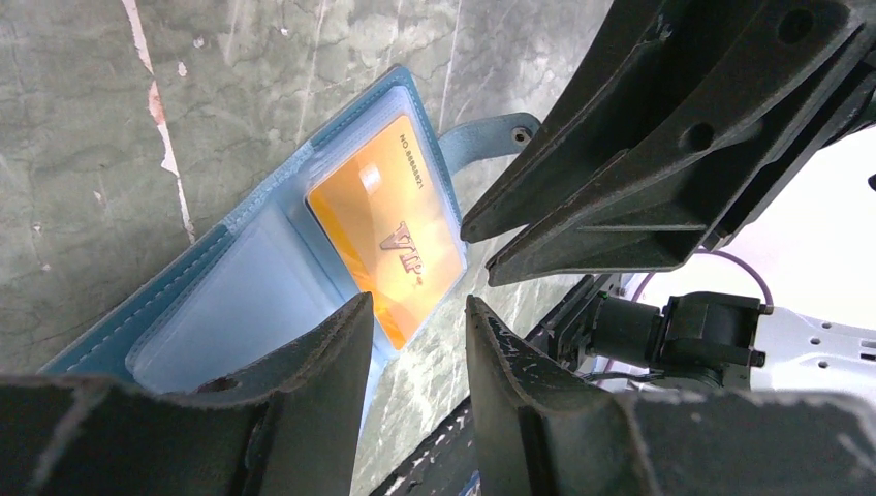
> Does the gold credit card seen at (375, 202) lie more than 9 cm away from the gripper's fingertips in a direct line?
no
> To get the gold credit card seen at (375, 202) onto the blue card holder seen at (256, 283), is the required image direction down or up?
down
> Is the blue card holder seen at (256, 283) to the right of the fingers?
no
